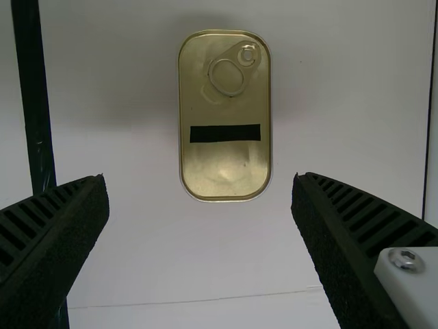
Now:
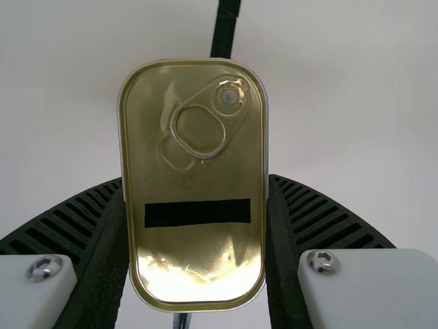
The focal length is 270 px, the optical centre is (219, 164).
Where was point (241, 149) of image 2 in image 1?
moved
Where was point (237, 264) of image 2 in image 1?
moved
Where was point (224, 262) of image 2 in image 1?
moved
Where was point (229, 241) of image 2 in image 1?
moved
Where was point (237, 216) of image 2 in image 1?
moved
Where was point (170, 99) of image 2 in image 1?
moved
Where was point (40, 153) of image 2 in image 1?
out of view
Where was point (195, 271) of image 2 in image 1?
moved
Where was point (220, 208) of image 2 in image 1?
moved
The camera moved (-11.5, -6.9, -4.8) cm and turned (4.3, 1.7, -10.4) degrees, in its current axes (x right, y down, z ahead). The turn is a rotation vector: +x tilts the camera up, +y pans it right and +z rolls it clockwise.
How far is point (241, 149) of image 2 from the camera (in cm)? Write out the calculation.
Match in image 1: it moved, so can't triangulate
Estimated depth ≈ 10.3 cm
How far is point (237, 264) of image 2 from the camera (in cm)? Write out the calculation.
Match in image 1: it moved, so can't triangulate
Estimated depth ≈ 10.6 cm
